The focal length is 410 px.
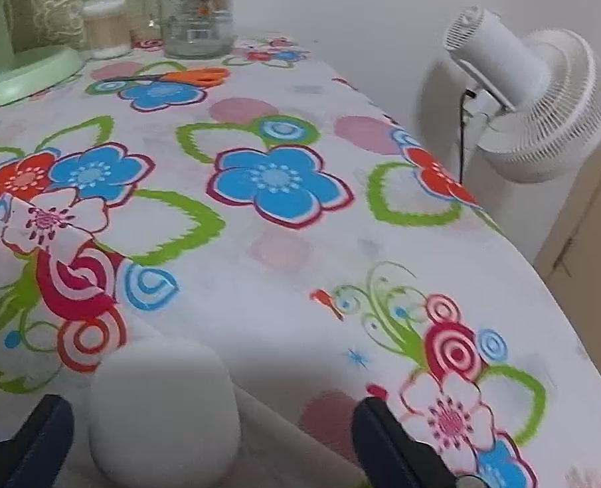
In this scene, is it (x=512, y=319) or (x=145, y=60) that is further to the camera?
(x=145, y=60)

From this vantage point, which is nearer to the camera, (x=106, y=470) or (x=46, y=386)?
(x=106, y=470)

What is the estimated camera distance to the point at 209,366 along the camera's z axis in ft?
0.394

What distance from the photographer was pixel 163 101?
0.311m

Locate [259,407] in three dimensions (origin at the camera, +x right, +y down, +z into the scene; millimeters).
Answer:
(-13, 54, 129)

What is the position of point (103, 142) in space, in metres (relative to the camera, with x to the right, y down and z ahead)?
(-0.133, -0.074, 0.255)

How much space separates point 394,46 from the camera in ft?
2.056

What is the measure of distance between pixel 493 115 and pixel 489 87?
0.048m

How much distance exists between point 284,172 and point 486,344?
0.146m

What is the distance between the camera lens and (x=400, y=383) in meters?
0.144

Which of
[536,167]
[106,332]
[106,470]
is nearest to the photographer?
[106,470]

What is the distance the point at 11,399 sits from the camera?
0.114m

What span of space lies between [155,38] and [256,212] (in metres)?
0.425

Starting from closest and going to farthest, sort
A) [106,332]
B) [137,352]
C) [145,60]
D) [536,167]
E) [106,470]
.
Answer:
[106,470]
[137,352]
[106,332]
[145,60]
[536,167]

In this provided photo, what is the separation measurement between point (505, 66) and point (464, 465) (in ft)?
1.846

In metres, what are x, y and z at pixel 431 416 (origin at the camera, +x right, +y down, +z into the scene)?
(0.050, 0.060, 0.135)

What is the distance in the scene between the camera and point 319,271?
0.181 meters

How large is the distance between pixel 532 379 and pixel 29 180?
299 mm

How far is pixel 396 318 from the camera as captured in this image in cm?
16.7

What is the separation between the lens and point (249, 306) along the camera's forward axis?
162 mm

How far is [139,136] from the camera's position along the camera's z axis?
10.37 inches

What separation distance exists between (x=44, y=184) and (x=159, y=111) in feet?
0.383

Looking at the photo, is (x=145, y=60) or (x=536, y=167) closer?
(x=145, y=60)
